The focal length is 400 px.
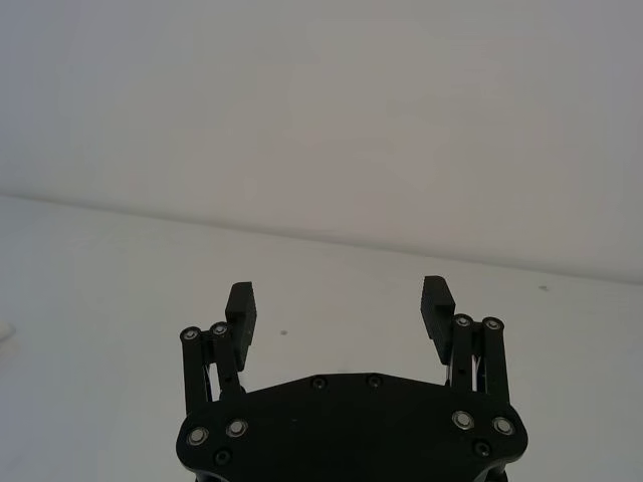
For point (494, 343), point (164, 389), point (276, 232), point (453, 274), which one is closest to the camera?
point (494, 343)

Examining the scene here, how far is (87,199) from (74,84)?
0.647 feet

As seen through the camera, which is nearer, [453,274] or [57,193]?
[453,274]

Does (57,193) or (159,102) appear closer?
(159,102)

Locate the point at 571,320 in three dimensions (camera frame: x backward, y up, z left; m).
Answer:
(-0.441, -0.091, -0.279)

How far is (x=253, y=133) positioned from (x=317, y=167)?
99 millimetres

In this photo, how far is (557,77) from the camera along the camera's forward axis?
421 millimetres

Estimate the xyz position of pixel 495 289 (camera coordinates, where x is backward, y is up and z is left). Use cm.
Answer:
(-48.8, -6.1, -21.4)

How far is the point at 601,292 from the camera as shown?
0.485 meters

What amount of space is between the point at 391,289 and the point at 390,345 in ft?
0.320

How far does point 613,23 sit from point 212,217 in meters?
0.556

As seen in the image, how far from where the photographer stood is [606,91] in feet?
1.372

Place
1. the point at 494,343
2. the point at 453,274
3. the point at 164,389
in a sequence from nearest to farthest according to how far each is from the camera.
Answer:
1. the point at 494,343
2. the point at 164,389
3. the point at 453,274

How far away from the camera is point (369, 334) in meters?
0.431

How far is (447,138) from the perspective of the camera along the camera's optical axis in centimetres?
48.0

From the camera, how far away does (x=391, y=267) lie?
0.542 meters

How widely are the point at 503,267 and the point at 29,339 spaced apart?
0.564 metres

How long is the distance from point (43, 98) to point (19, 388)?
45.3 centimetres

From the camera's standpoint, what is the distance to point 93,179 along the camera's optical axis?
2.143 feet

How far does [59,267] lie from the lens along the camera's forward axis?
0.510 m

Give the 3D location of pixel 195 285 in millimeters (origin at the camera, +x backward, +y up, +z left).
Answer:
(-490, -56, 159)

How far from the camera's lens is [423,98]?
18.22 inches

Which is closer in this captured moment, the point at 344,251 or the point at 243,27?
the point at 243,27
